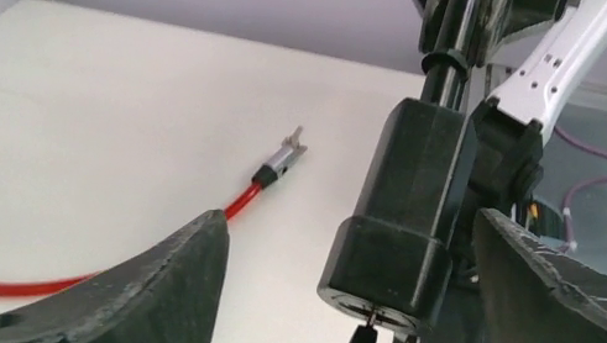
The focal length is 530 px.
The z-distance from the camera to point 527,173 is forty-seven centimetres.
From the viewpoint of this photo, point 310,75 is seventy-seven centimetres away.
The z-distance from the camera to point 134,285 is nine centimetres.
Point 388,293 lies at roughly twelve centimetres from the camera.
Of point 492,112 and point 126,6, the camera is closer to point 492,112.
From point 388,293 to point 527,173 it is thirty-nine centimetres.
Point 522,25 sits eighteen centimetres from the camera.
